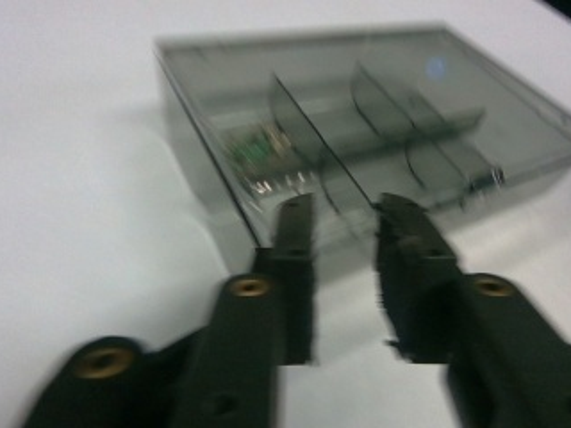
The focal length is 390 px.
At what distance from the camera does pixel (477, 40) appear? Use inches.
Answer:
14.4 inches
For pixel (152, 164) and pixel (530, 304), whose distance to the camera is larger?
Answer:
Pixel (152, 164)
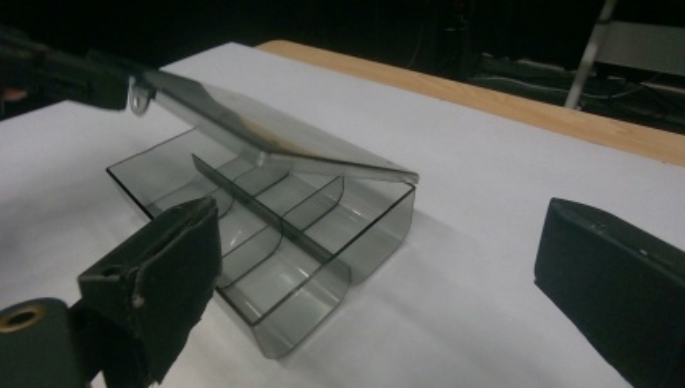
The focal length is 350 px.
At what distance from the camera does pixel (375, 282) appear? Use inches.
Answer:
8.5 inches
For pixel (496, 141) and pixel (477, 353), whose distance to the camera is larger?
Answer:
Pixel (496, 141)
